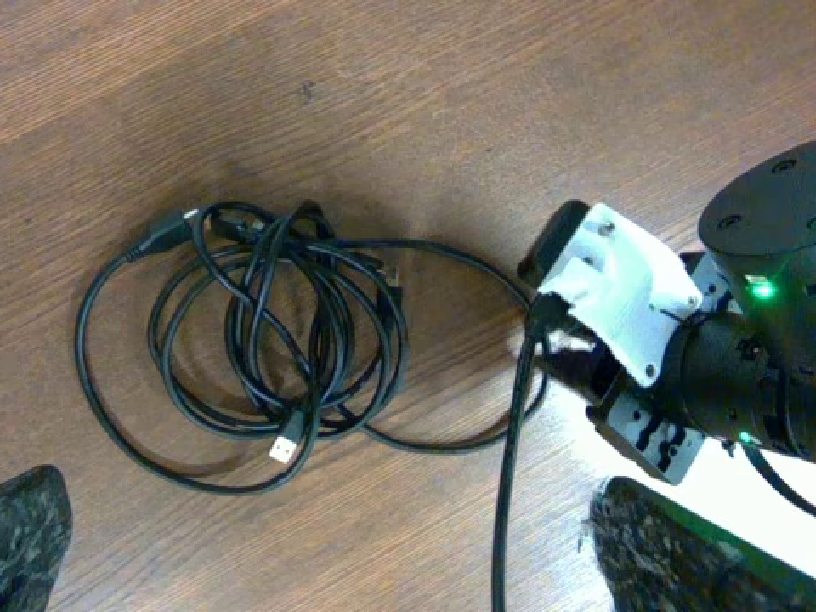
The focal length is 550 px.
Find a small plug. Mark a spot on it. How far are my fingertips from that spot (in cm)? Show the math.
Where the fingertips would meet: pixel (339, 502), depth ≈ 9.5 cm
Small plug: pixel (284, 444), depth ≈ 33.3 cm
Forward = object depth − fingertip depth = 33.3 − 9.5 = 23.8 cm
Right of the fingertips ≈ -3.5 cm
Down from the fingertips ≈ 4.9 cm
Distance = √(forward² + right² + down²) = √(23.8² + (-3.5)² + 4.9²) = 24.5 cm
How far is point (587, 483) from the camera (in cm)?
38.1
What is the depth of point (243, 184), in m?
0.34
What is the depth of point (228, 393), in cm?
34.6
